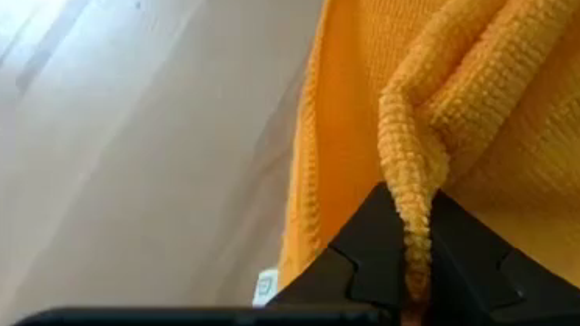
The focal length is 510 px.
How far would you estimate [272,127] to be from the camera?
15.8 centimetres

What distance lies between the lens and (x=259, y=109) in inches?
6.33

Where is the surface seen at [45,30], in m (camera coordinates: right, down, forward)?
(-0.089, -0.050, 0.198)

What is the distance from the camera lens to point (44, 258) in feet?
0.550

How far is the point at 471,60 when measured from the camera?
0.322 ft

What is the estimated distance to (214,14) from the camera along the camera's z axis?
0.584ft

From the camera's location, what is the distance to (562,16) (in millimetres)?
93

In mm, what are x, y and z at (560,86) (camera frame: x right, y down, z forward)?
(57, -16, 98)

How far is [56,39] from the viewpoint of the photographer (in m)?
0.195

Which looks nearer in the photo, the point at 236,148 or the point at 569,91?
the point at 569,91

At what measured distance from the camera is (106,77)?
18.3 cm

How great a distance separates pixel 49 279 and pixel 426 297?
12.5cm

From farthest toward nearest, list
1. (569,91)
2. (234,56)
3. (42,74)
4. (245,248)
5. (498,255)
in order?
(42,74) → (234,56) → (245,248) → (569,91) → (498,255)

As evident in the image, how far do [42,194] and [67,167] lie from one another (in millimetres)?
11

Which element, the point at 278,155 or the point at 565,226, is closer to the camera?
the point at 565,226

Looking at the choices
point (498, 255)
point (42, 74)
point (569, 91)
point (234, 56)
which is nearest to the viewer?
point (498, 255)

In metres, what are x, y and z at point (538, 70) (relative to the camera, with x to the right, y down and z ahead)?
(0.052, -0.019, 0.098)

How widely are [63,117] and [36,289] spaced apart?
0.056 m

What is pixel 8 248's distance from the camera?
17.3 centimetres

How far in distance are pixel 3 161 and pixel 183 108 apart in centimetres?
6.4

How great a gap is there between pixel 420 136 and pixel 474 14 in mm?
30

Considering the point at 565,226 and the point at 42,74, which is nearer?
the point at 565,226
